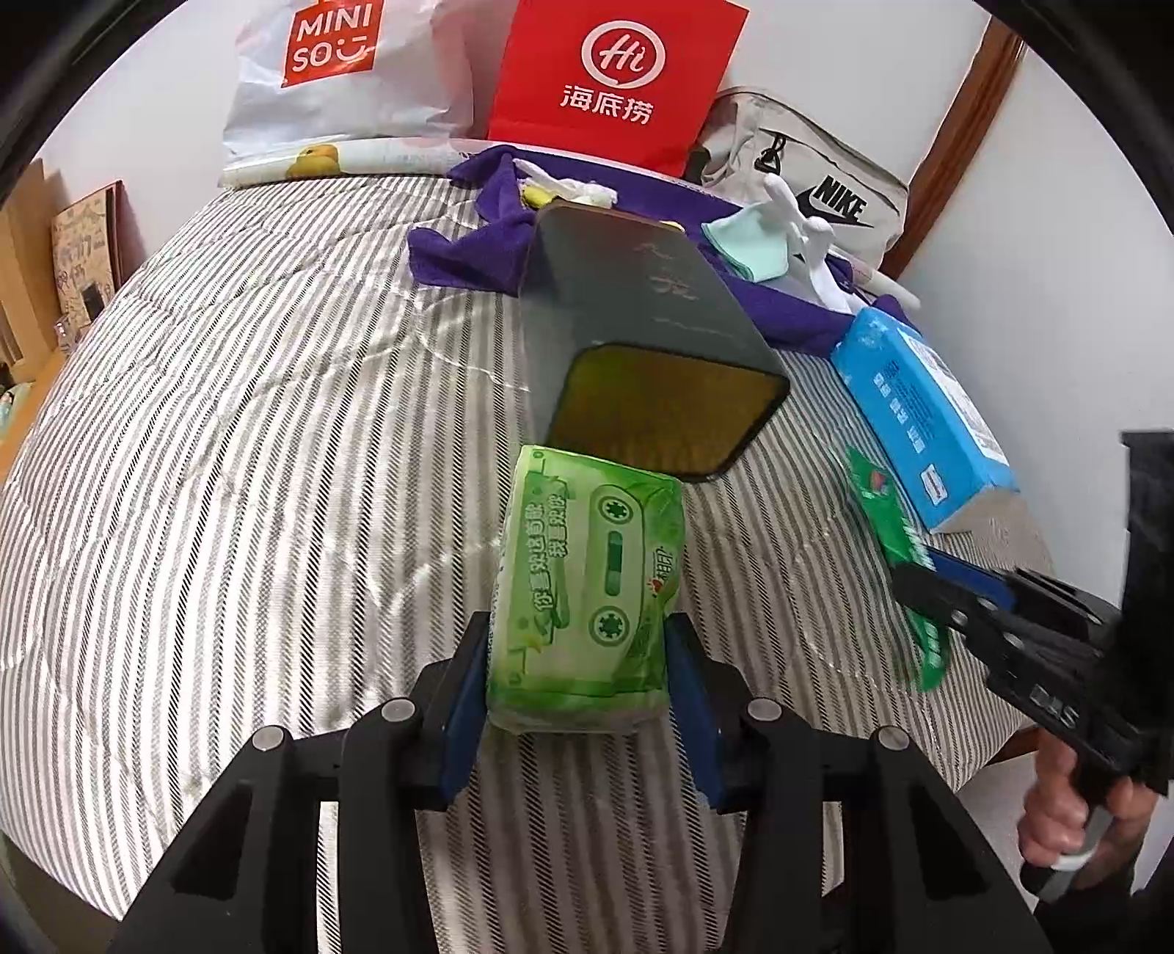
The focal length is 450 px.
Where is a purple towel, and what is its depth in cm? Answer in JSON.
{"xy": [486, 260], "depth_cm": 19.9}
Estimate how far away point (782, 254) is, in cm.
30.1
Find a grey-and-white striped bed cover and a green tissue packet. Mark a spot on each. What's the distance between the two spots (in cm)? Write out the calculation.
Grey-and-white striped bed cover: at (258, 488), depth ≈ 13.0 cm
Green tissue packet: at (593, 541), depth ≈ 11.4 cm
Difference in the image plane ≈ 11.8 cm
Depth difference = 13.0 − 11.4 = 1.6 cm
Total distance = √(difference in the image plane² + depth difference²) = √(11.8² + 1.6²) = 11.9 cm
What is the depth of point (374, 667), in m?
0.114
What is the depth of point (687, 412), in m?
0.146
